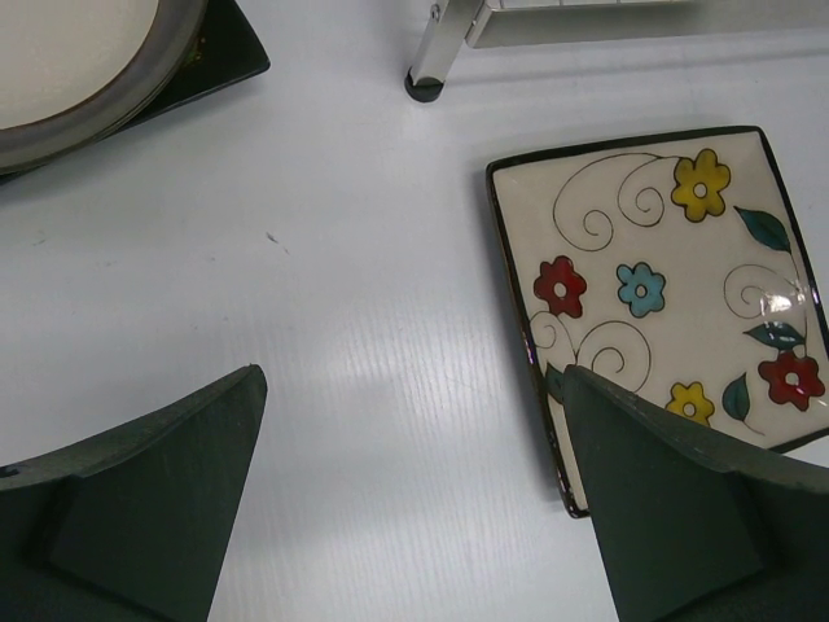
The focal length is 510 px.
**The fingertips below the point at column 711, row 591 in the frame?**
No

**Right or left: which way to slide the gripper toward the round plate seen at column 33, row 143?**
Left

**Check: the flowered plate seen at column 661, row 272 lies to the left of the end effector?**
No

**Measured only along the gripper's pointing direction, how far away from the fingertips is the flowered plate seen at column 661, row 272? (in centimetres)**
14.6 centimetres

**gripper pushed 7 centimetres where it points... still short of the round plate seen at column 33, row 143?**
Yes

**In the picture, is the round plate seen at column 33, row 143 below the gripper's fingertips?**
No

